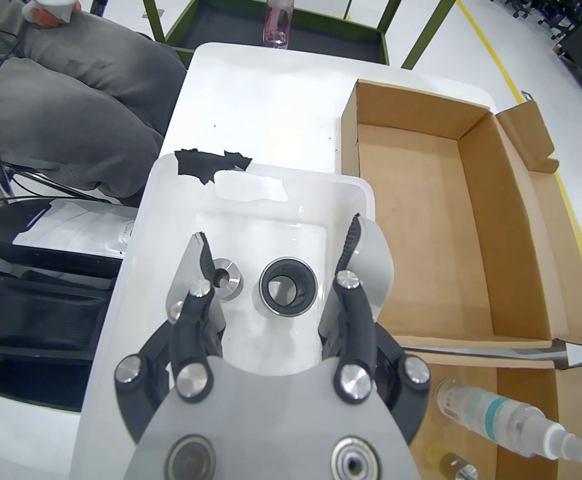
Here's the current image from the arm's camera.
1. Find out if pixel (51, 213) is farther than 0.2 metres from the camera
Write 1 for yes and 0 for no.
1
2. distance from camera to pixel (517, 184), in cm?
Its depth is about 25.9 centimetres.
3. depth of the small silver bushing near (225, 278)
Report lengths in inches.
That's 8.5 inches.
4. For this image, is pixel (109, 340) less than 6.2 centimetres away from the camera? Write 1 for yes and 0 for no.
0
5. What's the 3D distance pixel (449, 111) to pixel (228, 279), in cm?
Best guess: 39.4 centimetres.
